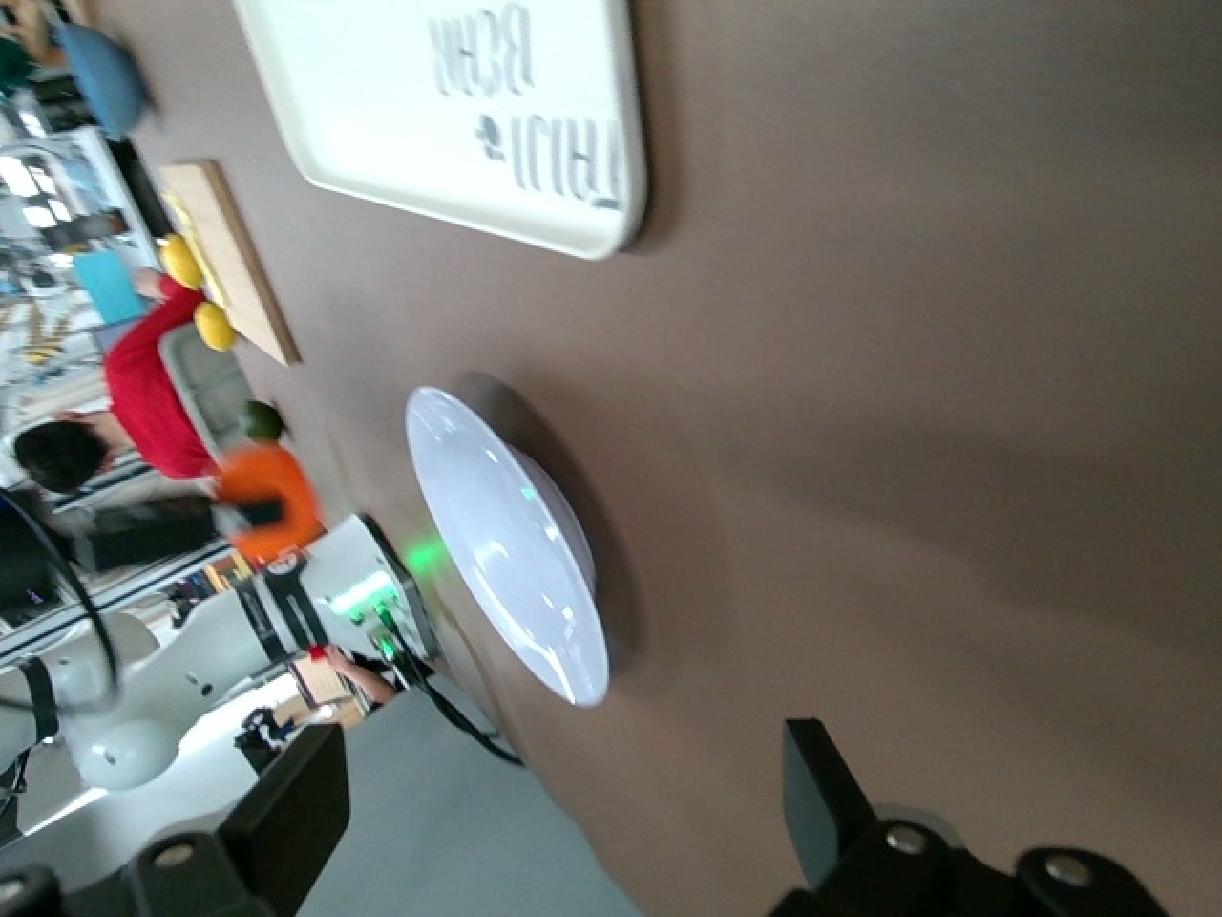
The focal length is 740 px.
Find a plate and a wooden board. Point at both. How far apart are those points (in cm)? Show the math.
Plate: at (506, 524), depth ≈ 49.1 cm
Wooden board: at (193, 186), depth ≈ 86.4 cm
Difference across the image ≈ 56.2 cm
Depth difference = 86.4 - 49.1 = 37.3 cm
Total distance = √(difference across the image² + depth difference²) = √(56.2² + 37.3²) = 67.5 cm
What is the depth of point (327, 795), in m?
0.138
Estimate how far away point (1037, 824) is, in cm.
23.5
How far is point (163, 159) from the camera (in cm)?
106.6
